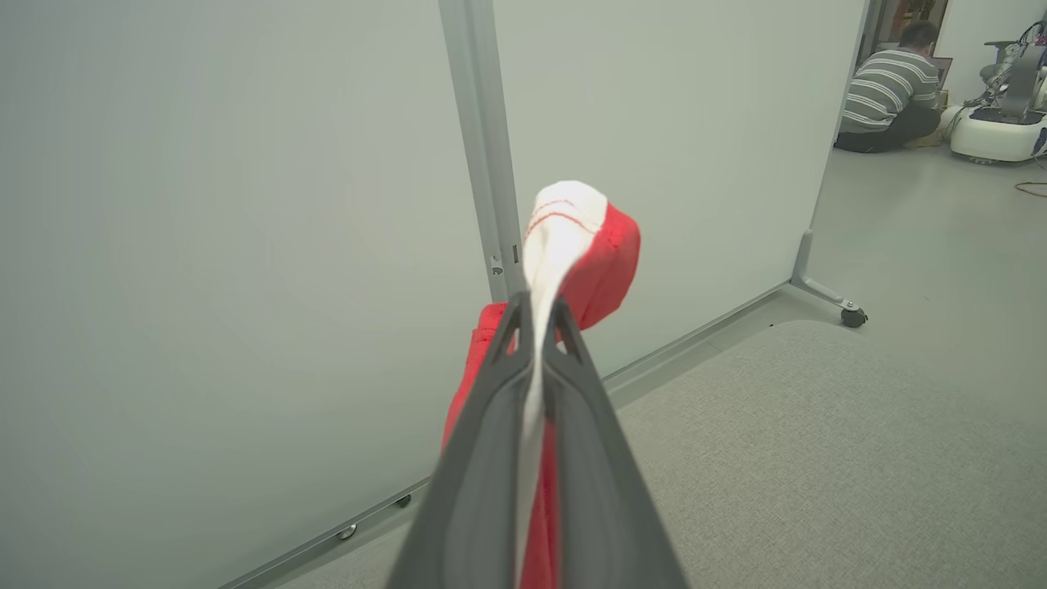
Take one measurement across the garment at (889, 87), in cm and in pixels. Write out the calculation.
True size: about 36.1 cm
Edges: (889, 50), (889, 127)
Apparent size = 127 - 50 = 77 px
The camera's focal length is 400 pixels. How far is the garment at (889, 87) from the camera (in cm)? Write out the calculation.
Distance from the camera = focal length * true size / apparent size = 400 * 36.1 / 77 = 187.5 cm
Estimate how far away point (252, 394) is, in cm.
43.8
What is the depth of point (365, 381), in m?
0.50
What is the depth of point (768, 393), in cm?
51.7
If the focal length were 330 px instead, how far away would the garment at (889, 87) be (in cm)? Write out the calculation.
Distance from the camera = focal length * true size / apparent size = 330 * 36.1 / 77 = 154.7 cm
